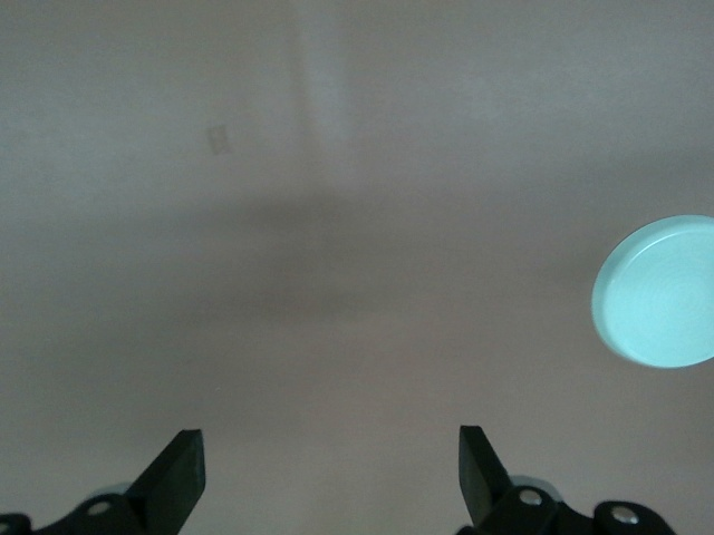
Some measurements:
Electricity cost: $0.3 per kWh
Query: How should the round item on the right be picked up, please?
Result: Gently, by its rim.
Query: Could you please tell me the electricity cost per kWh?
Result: The electricity cost is $0.3 per kWh.
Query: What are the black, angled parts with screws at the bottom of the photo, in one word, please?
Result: Gripper
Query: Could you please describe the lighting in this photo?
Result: The lighting is rather dim and uneven, with soft shadows and faint reflections across the surface.
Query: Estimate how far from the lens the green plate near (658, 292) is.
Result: 474 millimetres
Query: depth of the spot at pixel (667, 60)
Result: 424 millimetres
